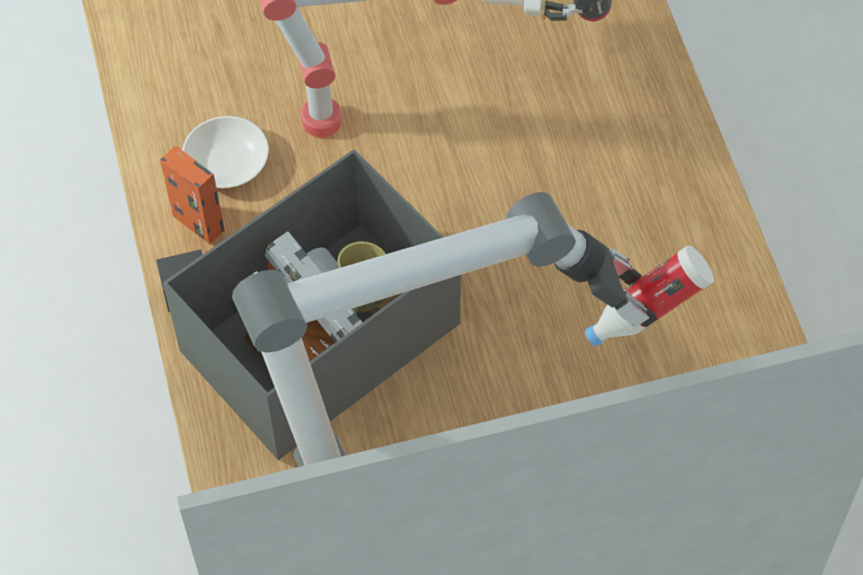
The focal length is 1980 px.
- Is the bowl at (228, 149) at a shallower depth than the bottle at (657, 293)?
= Nope.
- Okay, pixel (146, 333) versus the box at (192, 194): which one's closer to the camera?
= box at (192, 194)
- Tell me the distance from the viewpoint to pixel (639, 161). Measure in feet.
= 11.2
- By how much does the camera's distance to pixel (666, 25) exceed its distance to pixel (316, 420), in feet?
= 2.7
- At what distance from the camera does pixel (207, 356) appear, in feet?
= 10.2
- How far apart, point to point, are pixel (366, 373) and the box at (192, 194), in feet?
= 1.4
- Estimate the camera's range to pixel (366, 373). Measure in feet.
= 10.3
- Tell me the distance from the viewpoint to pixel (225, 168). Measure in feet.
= 11.2
